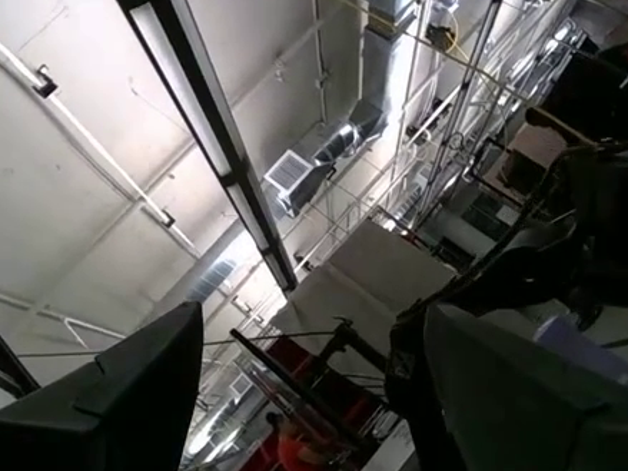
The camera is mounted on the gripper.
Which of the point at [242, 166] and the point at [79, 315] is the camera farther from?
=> The point at [79, 315]
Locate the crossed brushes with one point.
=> I can't tell, because I don't see any crossed brushes.
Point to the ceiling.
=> [128, 249]
